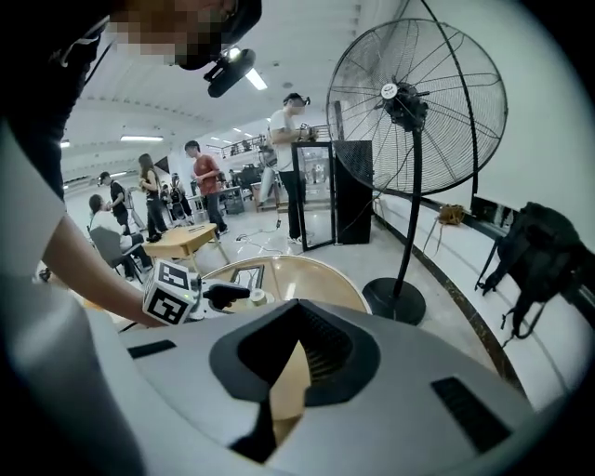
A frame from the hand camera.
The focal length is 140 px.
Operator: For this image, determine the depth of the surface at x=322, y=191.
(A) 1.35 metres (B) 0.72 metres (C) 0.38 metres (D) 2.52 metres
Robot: (A)
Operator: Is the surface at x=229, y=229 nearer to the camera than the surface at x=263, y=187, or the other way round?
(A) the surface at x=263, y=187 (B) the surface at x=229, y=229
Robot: (A)
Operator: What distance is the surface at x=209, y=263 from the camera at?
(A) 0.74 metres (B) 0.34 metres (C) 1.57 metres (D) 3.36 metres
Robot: (C)
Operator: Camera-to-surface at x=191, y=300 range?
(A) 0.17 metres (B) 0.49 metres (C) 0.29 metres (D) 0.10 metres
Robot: (A)
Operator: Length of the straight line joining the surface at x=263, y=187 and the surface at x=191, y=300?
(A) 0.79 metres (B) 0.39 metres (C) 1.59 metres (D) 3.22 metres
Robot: (C)
